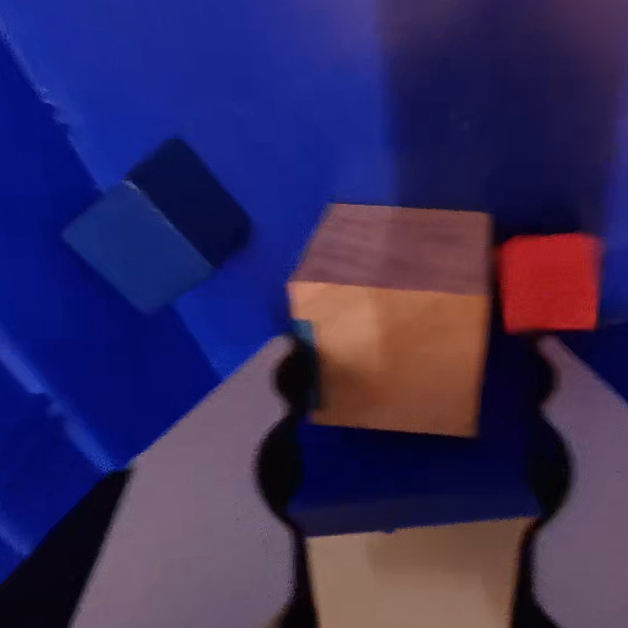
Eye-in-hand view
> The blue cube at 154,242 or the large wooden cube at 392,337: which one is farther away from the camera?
The blue cube is the farther one.
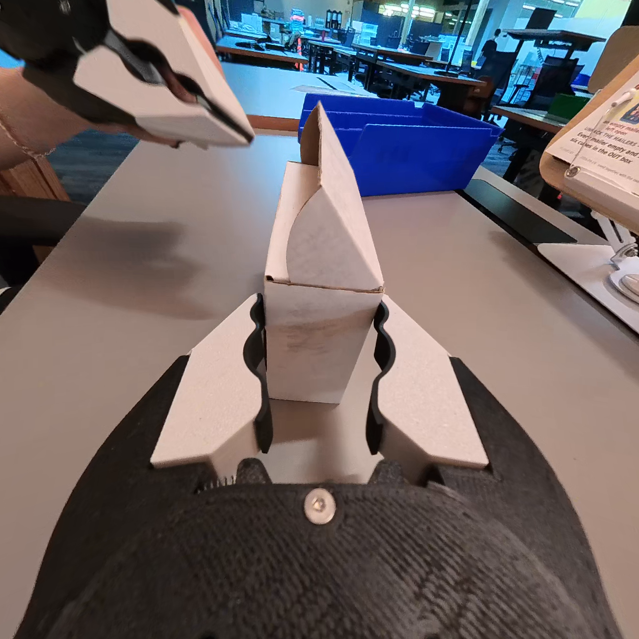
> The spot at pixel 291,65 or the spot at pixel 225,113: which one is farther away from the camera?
The spot at pixel 291,65 is the farther one.
